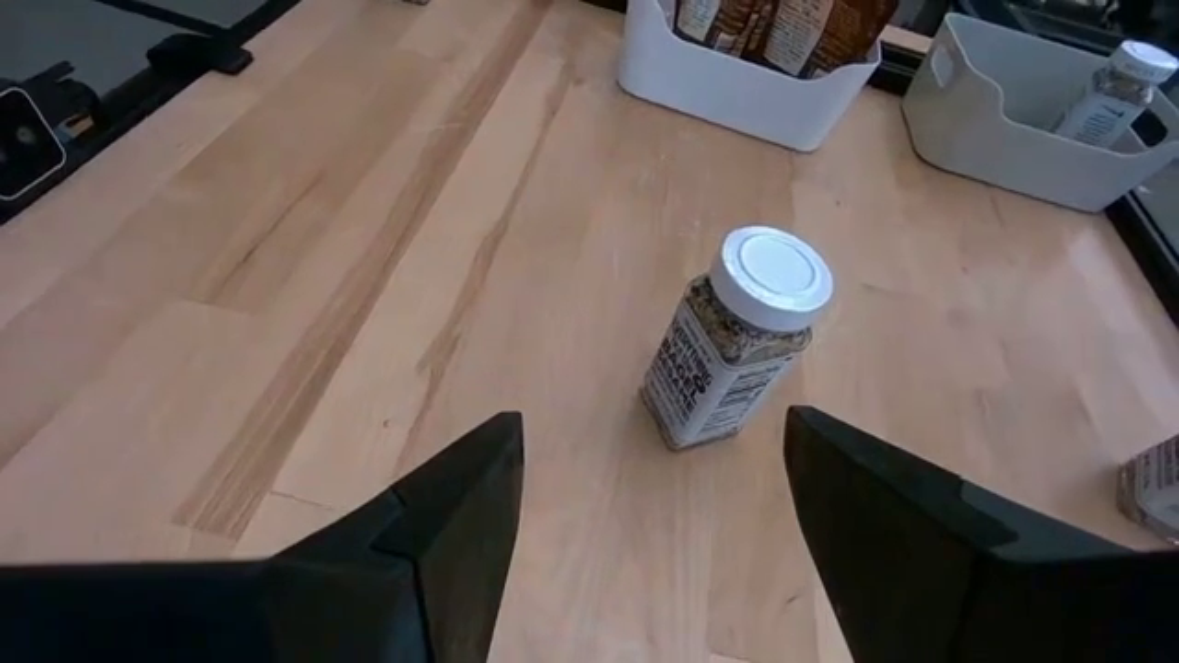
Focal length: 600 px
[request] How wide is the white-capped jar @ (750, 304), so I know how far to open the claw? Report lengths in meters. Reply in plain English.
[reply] Close to 0.051 m.
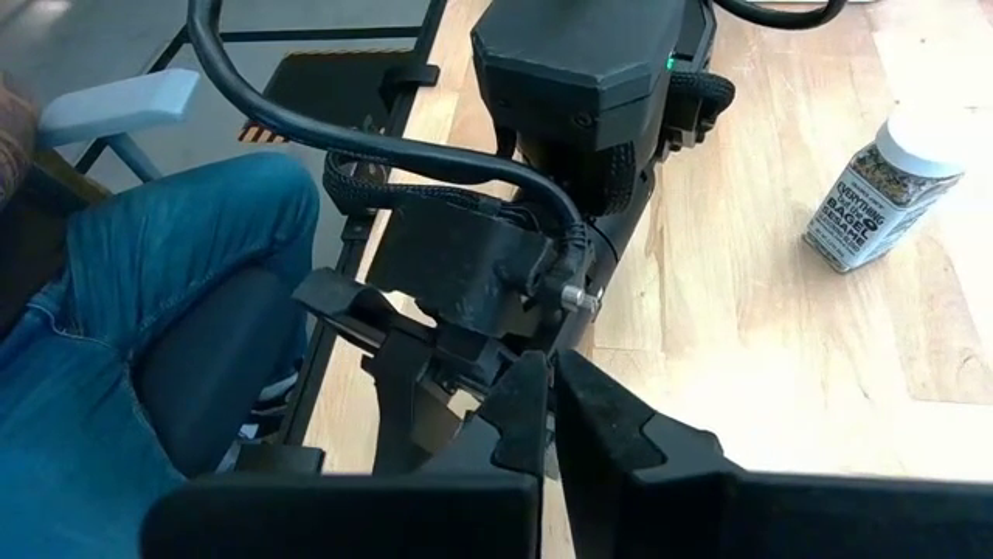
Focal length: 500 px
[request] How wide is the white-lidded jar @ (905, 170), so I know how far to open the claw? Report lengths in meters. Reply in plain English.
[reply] Close to 0.052 m.
